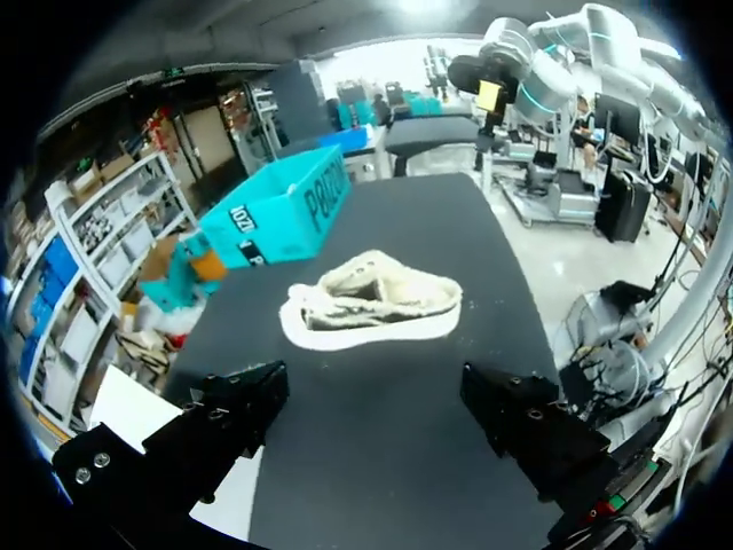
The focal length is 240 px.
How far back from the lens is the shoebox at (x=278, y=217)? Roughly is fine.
Approximately 18 inches
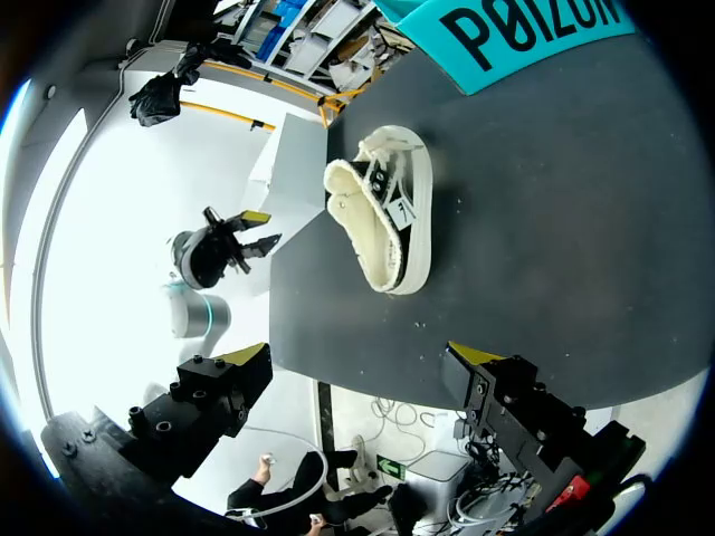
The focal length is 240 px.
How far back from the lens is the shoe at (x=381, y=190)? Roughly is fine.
Approximately 10 inches
